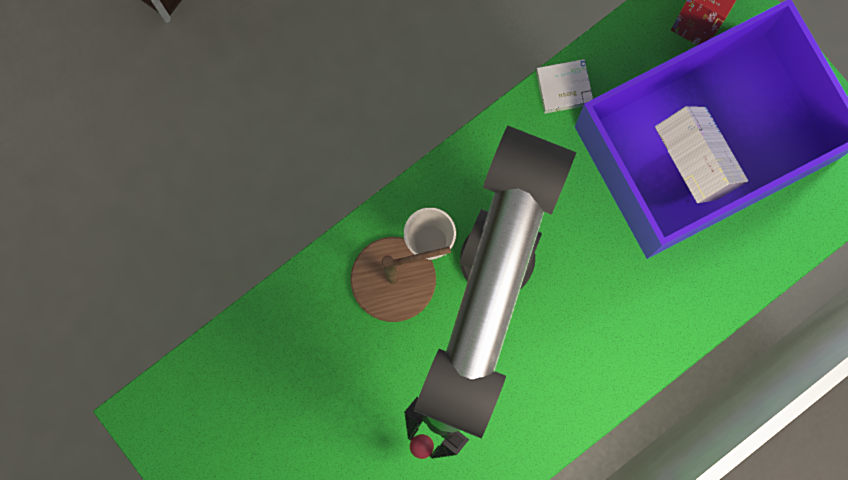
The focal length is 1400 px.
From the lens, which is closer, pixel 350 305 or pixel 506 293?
pixel 506 293

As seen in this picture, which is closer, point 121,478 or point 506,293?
point 506,293

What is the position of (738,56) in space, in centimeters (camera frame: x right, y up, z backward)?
(54.7, 31.9, -242.8)

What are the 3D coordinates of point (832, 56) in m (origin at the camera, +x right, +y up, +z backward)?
(0.899, 0.404, -3.073)

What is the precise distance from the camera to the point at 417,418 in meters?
2.15

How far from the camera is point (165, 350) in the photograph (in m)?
3.00

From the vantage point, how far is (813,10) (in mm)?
3088

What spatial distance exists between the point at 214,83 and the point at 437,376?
1.33 m

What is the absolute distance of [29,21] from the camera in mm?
3110

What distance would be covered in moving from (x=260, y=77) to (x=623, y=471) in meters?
1.16

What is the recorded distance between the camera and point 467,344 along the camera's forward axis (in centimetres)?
196.7

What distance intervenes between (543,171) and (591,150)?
0.46 m

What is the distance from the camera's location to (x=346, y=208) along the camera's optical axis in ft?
9.97

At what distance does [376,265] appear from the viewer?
2.37 m

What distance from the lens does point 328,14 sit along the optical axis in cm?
310.2

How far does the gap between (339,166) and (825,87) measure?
1.14m

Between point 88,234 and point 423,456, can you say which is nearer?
point 423,456

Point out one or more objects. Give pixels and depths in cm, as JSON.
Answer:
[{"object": "ball", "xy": [421, 446], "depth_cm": 222.8}]
